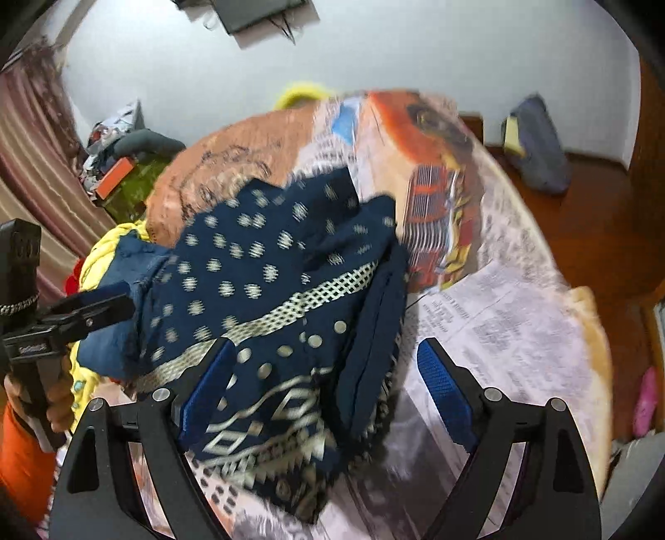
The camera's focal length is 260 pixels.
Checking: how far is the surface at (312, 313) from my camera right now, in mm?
It's 162 millimeters away.
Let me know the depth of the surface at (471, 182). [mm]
The surface at (471, 182) sits about 326 millimeters away.
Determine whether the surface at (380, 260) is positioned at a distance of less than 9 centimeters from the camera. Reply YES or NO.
NO
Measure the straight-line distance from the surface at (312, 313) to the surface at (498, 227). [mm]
Roughly 273 millimeters in a straight line.
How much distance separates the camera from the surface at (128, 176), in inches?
It's about 43.7 inches away.
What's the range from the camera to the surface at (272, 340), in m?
Looks like 0.151 meters.
